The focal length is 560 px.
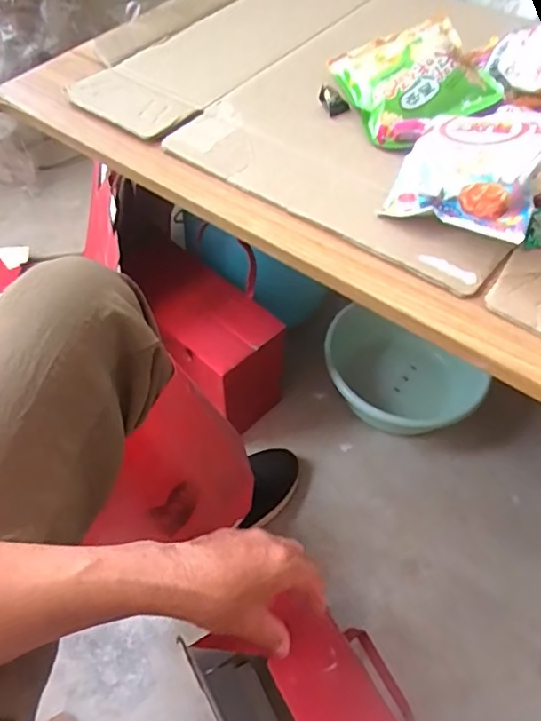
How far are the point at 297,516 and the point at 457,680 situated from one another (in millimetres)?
274

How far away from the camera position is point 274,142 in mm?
539

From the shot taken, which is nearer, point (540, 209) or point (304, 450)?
point (540, 209)

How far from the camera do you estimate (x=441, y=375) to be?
916 millimetres

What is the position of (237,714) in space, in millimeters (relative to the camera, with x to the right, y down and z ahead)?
(-38, 406, 658)

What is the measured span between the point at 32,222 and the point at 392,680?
3.596 feet

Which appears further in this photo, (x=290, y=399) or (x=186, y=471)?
(x=290, y=399)

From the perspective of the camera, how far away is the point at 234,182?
0.494 m

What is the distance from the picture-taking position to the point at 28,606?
0.325 metres

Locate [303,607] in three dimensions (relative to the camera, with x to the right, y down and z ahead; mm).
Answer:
(28, 212, 489)

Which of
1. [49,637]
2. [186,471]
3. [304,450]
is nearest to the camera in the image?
[49,637]

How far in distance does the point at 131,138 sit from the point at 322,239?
241mm

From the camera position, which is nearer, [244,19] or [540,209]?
[540,209]

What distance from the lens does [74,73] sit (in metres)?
0.640

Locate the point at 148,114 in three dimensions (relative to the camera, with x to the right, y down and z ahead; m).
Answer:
(-0.123, -0.248, 0.555)

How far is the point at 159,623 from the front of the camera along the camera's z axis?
0.721m

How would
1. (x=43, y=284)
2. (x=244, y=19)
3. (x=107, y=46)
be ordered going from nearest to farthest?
1. (x=43, y=284)
2. (x=107, y=46)
3. (x=244, y=19)

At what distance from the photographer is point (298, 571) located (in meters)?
0.416

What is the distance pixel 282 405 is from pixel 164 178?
47.8cm

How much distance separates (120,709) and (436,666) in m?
0.383

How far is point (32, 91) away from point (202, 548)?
0.521 metres

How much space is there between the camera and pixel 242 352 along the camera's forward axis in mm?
751

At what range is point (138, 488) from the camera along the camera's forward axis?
0.543 m
